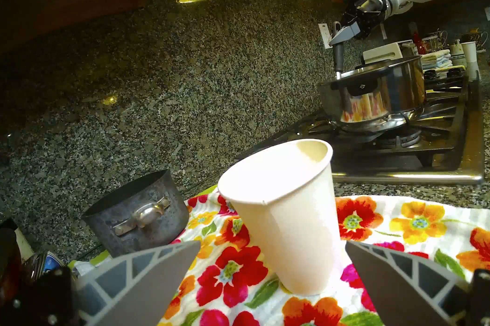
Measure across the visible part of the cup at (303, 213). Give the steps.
Physical span ~ 10.6 cm
Opposite edges: (263, 150), (334, 260)
Span in the image = sqrt((334 - 263)**2 + (260 - 150)**2) = 131 px
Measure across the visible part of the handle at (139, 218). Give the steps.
Physical span ~ 8.8 cm
Opposite edges: (115, 234), (169, 199)
Span in the image = sqrt((169 - 115)**2 + (234 - 199)**2) = 64 px
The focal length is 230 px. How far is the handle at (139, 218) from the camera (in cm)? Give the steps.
Depth = focal length * physical span / span in the image = 230 * 8.8 / 64 = 31.6 cm
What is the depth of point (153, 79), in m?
0.499
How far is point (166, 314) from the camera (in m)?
0.204
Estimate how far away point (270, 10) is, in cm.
72.3
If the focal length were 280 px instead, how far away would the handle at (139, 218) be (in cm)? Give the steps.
Depth = focal length * physical span / span in the image = 280 * 8.8 / 64 = 38.5 cm
